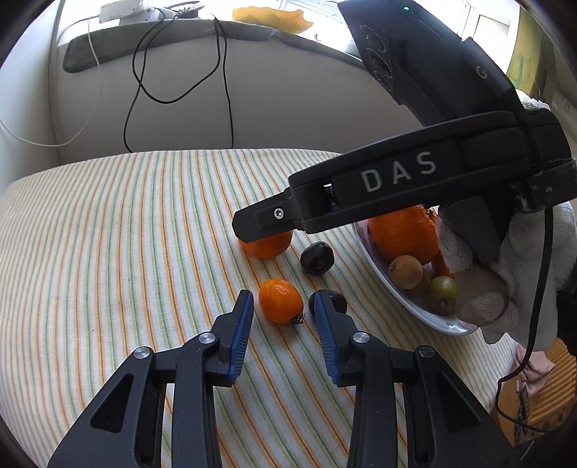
Q1. i need the depth for the mandarin near [267, 247]
Give it in inches.
A1. It's about 5.8 in away.

Q2. What's the 3D distance the small orange kumquat near [280, 301] to pixel [350, 329]? Give it in inches.
A2. Roughly 1.9 in.

Q3. Report the point-to-point distance between pixel [133, 315] and the floral plate near [408, 306]. Give it in inches.
A3. Around 6.7 in, point to point.

